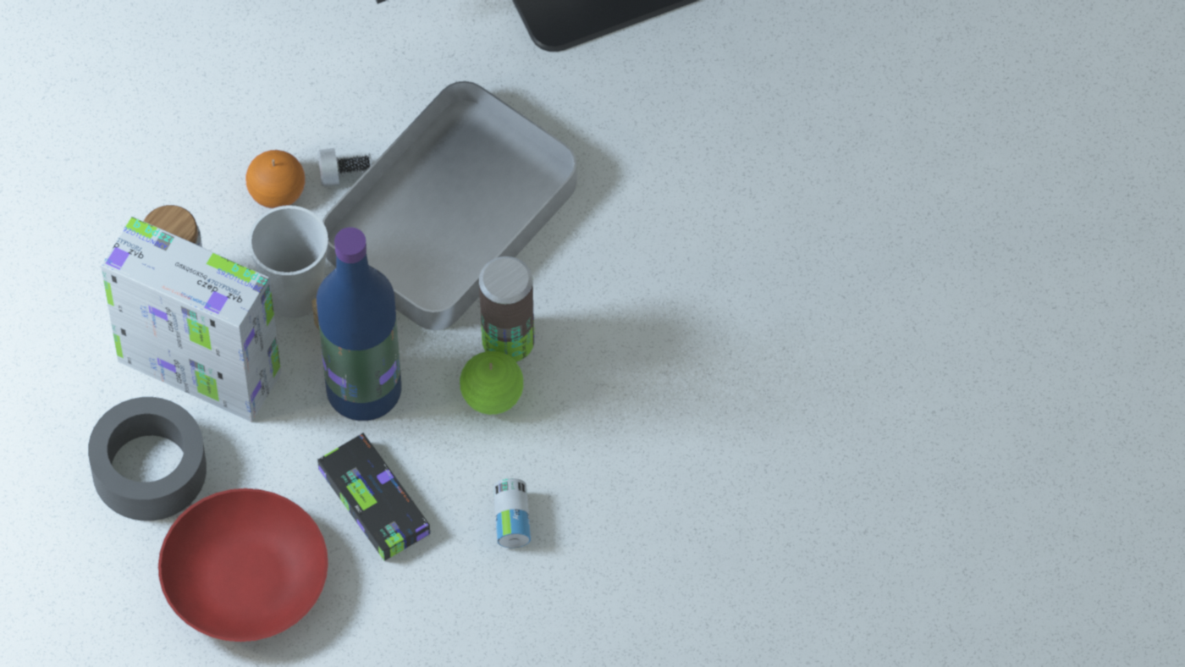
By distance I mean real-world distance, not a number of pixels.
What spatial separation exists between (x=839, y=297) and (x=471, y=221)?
383 mm

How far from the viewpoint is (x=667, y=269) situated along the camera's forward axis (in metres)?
5.400

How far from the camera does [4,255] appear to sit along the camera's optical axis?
17.756ft

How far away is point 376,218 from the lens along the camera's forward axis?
5.426 meters

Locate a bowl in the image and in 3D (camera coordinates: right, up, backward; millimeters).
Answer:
(243, 565), at (-343, -228, -5242)

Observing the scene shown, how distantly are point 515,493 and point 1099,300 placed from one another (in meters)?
0.632

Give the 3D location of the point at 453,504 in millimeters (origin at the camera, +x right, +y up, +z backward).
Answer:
(-138, -169, -5276)

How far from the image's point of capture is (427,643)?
5205mm

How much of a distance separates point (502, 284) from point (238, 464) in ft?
1.060

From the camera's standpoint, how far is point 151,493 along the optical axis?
523.0 cm

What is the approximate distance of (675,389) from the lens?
5.335 metres

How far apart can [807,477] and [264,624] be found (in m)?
0.558

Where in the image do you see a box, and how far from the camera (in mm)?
[191,318], 5179 mm

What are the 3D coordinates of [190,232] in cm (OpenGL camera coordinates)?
(-39.6, 10.0, -525.9)

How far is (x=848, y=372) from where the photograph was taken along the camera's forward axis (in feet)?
17.532

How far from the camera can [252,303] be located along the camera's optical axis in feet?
16.916
